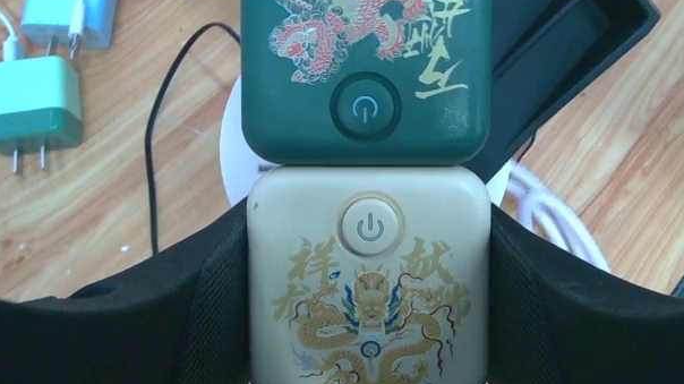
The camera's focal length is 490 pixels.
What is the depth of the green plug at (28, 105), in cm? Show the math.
True size ≈ 4.9 cm
Endpoints: (24, 59), (32, 151)
Size in pixels = √((32 - 24)² + (151 - 59)²) = 92 px
Depth = focal length · true size / size in pixels = 490 · 4.9 / 92 = 26.1 cm
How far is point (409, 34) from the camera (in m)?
0.10
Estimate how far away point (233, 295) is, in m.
0.10
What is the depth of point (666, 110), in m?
0.33
